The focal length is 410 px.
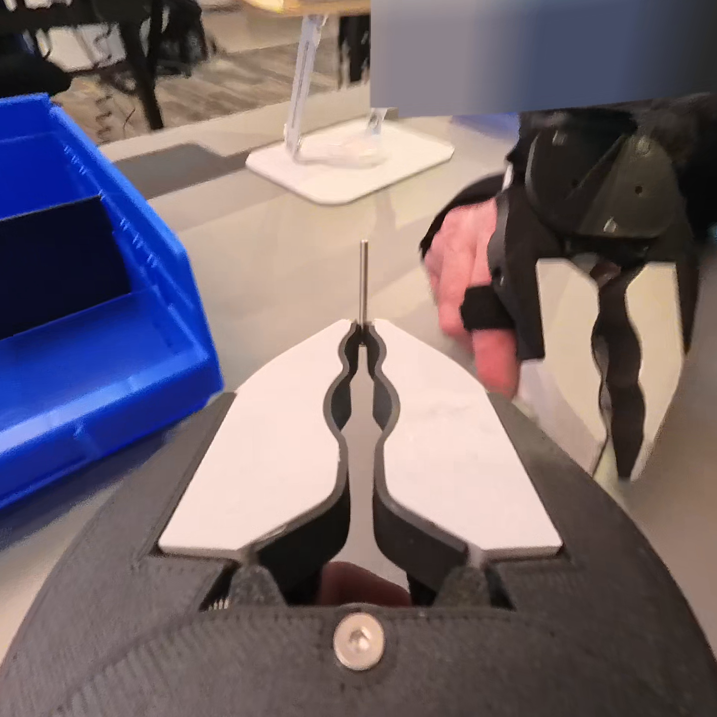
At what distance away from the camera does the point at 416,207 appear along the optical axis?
0.422 meters

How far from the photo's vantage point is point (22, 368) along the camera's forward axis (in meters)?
0.259

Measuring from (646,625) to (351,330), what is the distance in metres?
0.087

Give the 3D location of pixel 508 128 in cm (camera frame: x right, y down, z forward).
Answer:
(21.9, -33.8, 59.7)

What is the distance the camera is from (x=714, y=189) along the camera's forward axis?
0.963ft

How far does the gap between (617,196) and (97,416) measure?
24.2cm

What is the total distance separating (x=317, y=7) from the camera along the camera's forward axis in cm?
33.5

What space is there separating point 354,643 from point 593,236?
0.571ft

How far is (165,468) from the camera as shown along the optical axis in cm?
7.6

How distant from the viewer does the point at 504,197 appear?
168 millimetres

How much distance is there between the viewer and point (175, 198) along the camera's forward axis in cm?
42.6

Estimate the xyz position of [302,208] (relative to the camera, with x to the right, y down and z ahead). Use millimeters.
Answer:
(-57, -153, 415)

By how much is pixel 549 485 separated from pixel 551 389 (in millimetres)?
100

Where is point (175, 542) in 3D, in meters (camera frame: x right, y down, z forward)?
(-0.028, 0.029, 0.064)

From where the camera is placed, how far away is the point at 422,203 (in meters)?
0.428

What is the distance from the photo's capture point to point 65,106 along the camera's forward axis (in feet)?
9.969

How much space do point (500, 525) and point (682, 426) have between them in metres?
0.239

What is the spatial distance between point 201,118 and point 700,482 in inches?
137.56
